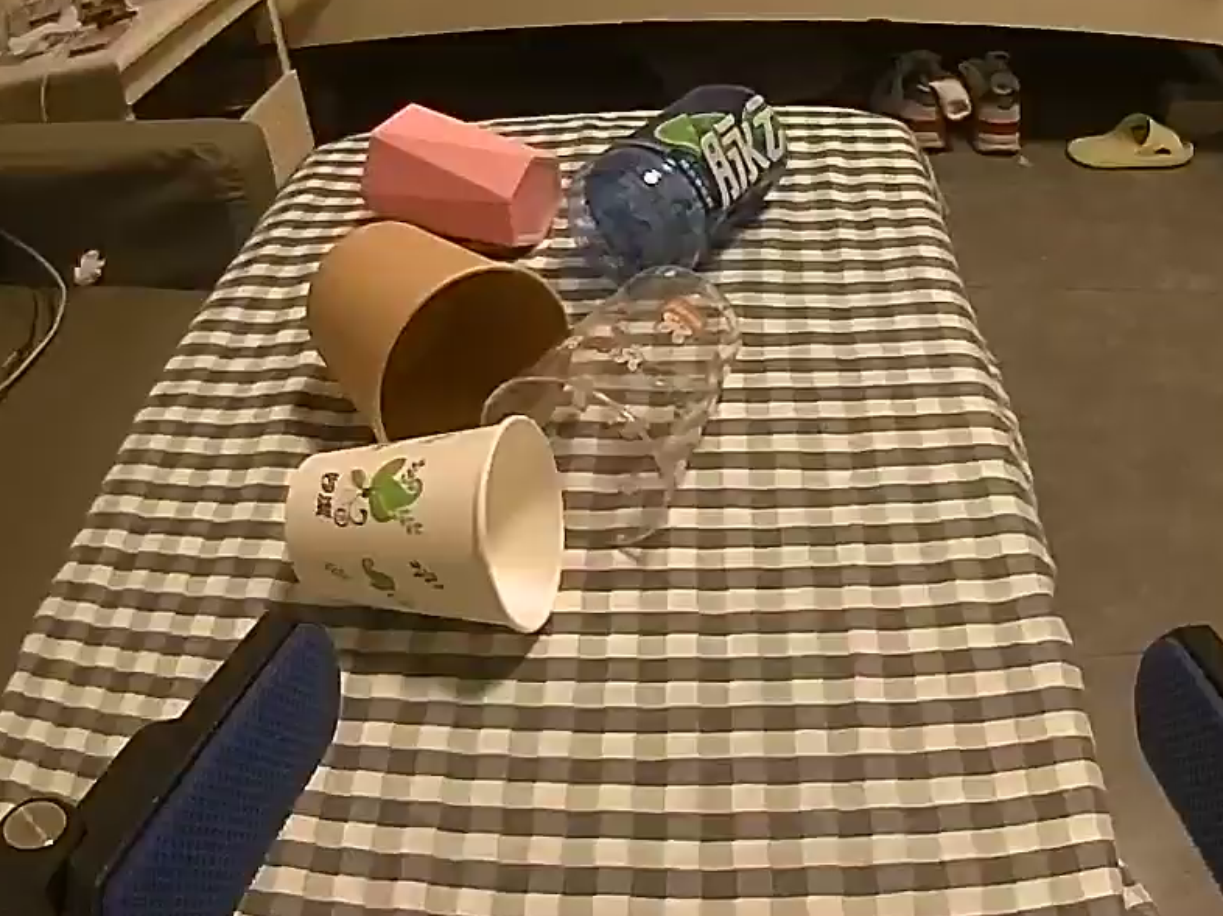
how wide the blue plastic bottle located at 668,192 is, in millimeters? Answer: 67 millimeters.
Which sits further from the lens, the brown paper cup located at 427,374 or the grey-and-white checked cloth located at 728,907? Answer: The brown paper cup.
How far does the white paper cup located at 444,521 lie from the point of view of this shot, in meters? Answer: 0.28 meters.
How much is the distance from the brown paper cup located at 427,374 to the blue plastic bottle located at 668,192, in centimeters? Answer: 14 centimeters.
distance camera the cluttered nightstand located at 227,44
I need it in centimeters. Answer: 128 centimeters.
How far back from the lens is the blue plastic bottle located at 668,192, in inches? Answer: 17 inches.
